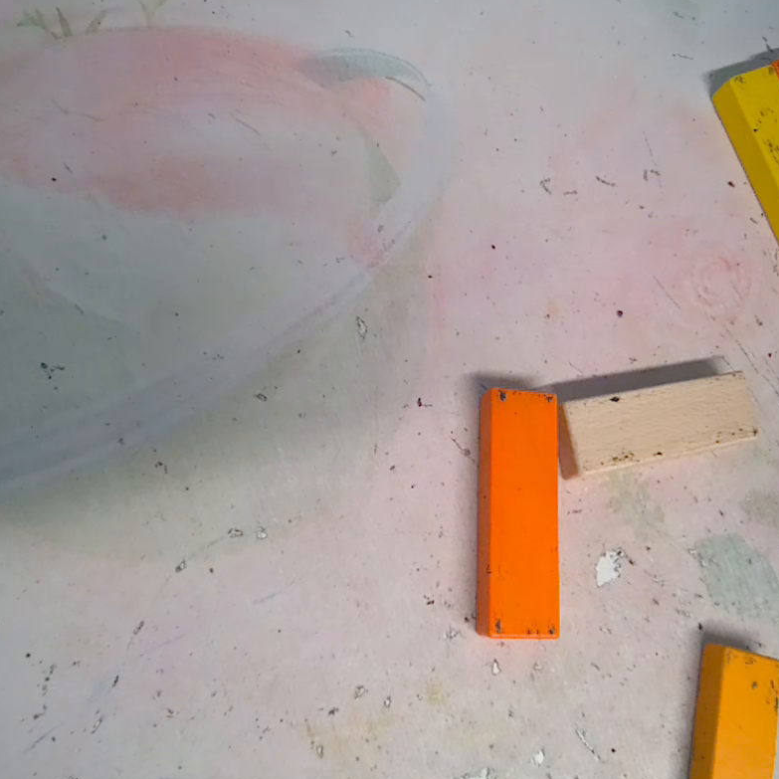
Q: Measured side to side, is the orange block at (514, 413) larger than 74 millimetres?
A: No
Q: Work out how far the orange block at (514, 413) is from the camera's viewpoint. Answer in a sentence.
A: Seen from the camera, the orange block at (514, 413) lies at a depth of 25.9 centimetres.
